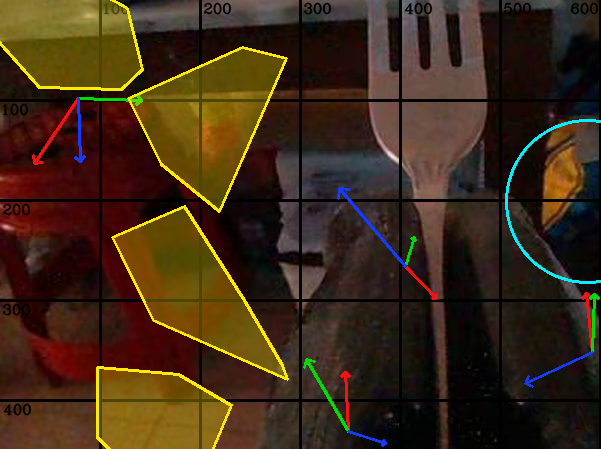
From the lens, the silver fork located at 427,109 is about 4.3 in away.
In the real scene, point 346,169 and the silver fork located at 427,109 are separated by 39.5 in, point to point.
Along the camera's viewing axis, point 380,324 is 2.5 in out.
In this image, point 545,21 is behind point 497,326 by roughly 15.7 in.
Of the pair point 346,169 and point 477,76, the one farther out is point 346,169.
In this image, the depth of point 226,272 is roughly 46.6 in.
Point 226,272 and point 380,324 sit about 44.6 in from each other.
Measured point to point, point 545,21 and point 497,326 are 18.5 in apart.
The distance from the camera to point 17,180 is 36.3 in.
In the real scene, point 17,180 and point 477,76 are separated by 36.4 in, point to point.
